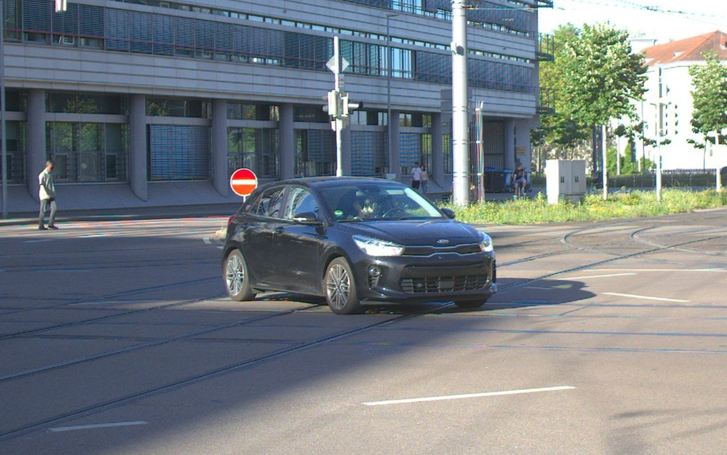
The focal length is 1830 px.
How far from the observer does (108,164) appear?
6639cm

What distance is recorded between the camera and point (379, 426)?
10.8 meters

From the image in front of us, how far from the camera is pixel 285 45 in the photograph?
7604 cm

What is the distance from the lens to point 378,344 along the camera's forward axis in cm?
1594

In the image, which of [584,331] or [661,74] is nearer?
[584,331]

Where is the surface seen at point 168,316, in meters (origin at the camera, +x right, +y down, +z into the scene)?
(-2.02, 0.91, 19.05)

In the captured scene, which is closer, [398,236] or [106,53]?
[398,236]

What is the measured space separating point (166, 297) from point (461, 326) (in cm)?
535

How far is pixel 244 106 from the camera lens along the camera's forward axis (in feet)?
242

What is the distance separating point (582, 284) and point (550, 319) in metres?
5.18

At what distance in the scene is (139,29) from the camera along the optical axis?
2600 inches

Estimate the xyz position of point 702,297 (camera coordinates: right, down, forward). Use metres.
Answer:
(3.84, 0.79, 20.76)

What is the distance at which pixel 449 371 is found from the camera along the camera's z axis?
13715 mm

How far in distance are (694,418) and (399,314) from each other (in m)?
8.23

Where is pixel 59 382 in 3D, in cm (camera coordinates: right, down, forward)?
(-222, 113, 1347)

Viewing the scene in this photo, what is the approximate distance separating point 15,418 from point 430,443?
2809 millimetres

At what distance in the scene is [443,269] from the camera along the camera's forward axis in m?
19.2

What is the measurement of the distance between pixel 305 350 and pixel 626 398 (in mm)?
4274

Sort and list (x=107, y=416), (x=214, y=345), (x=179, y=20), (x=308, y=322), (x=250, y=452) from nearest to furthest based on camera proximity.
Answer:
1. (x=250, y=452)
2. (x=107, y=416)
3. (x=214, y=345)
4. (x=308, y=322)
5. (x=179, y=20)

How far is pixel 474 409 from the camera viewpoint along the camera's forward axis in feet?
38.0

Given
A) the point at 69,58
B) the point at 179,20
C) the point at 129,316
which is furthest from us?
the point at 179,20

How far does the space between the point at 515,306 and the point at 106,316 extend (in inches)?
173

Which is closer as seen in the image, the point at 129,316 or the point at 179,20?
the point at 129,316
